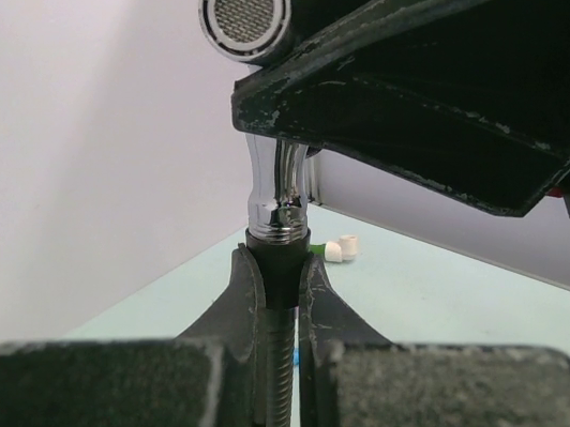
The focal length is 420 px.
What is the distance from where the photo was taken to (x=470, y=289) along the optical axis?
69.0cm

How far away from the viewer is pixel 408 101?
0.101m

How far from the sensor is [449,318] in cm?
63.8

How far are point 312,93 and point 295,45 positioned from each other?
0.012m

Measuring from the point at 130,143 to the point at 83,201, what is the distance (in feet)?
0.379

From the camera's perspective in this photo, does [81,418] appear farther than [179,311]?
No

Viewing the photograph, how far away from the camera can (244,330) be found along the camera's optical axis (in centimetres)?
8.7

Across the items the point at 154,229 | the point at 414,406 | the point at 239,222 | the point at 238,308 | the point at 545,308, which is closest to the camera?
the point at 414,406

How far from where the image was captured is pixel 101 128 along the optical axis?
2.074 feet

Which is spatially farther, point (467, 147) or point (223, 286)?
point (223, 286)

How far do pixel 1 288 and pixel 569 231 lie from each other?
2.928ft

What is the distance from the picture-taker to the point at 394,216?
931 mm

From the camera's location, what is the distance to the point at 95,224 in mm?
667

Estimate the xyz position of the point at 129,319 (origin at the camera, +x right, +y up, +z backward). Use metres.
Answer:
(-0.259, -0.176, -0.698)

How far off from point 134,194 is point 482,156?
67.0 cm

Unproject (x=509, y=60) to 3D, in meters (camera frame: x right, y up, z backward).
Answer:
(0.047, 0.032, -0.087)

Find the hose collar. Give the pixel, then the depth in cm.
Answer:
[278,264], 13.8 cm

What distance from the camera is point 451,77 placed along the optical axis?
0.306 feet
